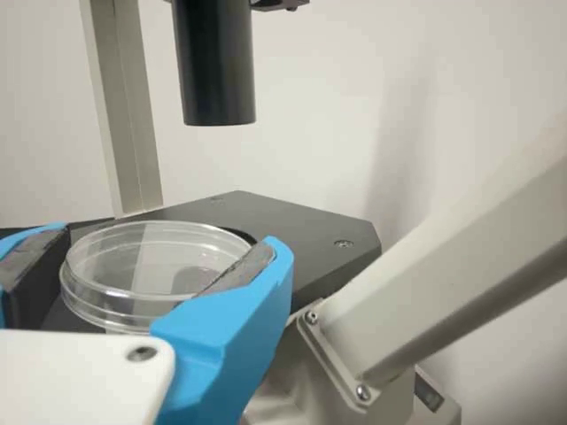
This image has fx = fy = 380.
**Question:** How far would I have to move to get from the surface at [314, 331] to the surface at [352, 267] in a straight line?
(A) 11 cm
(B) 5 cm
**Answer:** (B) 5 cm

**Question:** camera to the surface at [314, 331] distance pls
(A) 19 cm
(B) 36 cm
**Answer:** (A) 19 cm

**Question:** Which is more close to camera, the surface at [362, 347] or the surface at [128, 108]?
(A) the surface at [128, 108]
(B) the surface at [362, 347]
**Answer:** (B) the surface at [362, 347]

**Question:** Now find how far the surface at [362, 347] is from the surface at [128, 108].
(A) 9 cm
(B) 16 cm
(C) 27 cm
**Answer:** (C) 27 cm

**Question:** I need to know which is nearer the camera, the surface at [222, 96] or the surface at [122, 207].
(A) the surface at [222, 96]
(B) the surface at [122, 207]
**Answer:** (A) the surface at [222, 96]

